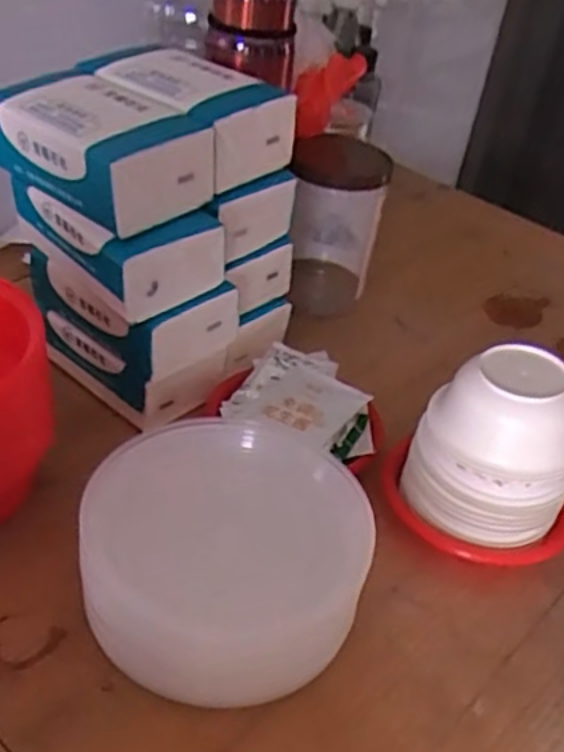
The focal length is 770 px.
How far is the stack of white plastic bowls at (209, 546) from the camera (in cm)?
48.6
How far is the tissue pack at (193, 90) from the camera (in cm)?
60.4
